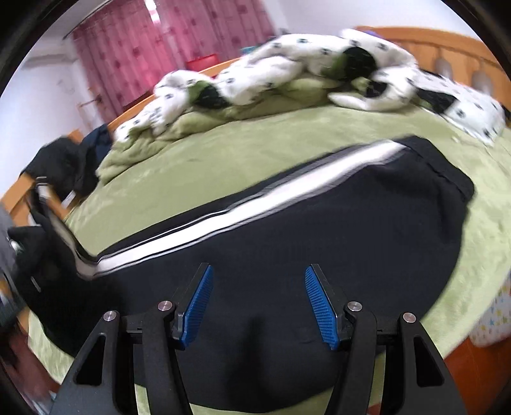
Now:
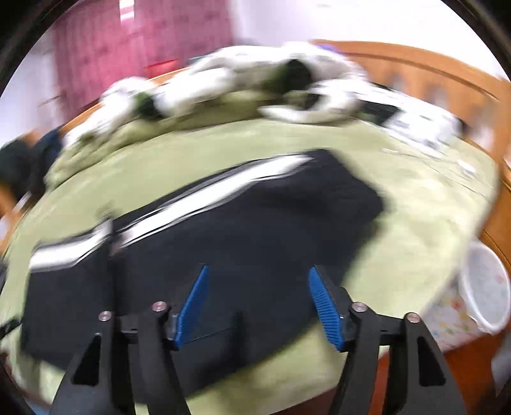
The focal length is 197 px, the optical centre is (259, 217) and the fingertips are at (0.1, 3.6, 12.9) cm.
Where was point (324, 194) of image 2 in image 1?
[431, 179]
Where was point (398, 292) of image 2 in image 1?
[485, 270]
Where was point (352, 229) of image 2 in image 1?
[454, 211]
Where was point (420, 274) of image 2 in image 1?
[499, 255]
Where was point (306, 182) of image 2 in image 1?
[411, 167]
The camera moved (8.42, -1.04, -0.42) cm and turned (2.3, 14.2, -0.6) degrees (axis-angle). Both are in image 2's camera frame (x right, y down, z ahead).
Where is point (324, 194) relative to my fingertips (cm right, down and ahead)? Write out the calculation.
Match in image 1: (431, 179)
Lens distortion: too large to triangulate
Depth ~ 21.7 cm
Right of the camera ~ 7.5 cm
Down from the camera ~ -2.6 cm
Offset = (right, down, depth) - fingertips = (7.5, -2.6, 21.7) - (0.1, 3.6, 12.9) = (7.4, -6.2, 8.8) cm
Between the fingers? no
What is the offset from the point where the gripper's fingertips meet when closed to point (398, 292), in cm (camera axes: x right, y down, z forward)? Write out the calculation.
Match in image 1: (485, 270)
Lens distortion: too large to triangulate
Depth ~ 16.3 cm
Right of the camera ~ 15.1 cm
Down from the camera ~ 8.2 cm
Offset = (right, down, depth) - fingertips = (15.1, 8.2, 16.3) - (0.1, 3.6, 12.9) = (15.0, 4.6, 3.4) cm
Between the fingers? no
